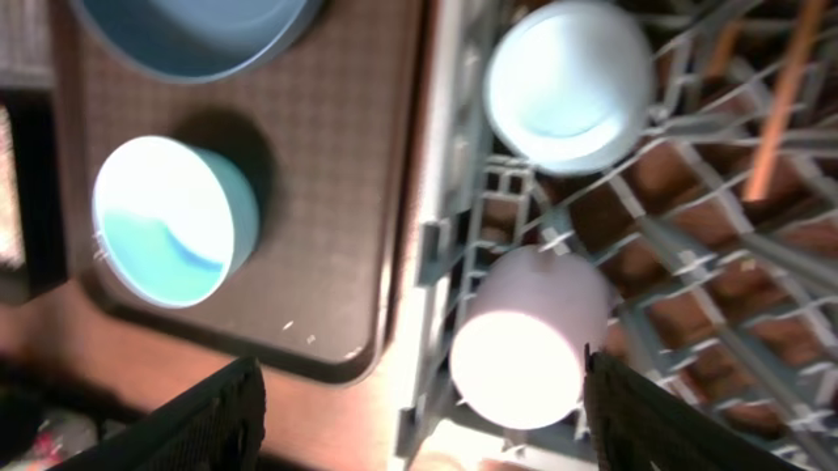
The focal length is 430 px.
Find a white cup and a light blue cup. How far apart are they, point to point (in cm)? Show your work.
White cup: pixel (540, 308), depth ≈ 18.2 cm
Light blue cup: pixel (176, 215), depth ≈ 34.2 cm
Gap across the image ≈ 25.1 cm
Depth gap = 34.2 − 18.2 = 16.0 cm
Straight-line distance = √(gap across the image² + depth gap²) = √(25.1² + 16.0²) = 29.8 cm
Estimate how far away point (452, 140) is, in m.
0.180
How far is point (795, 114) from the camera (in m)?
0.205
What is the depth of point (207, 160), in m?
0.287
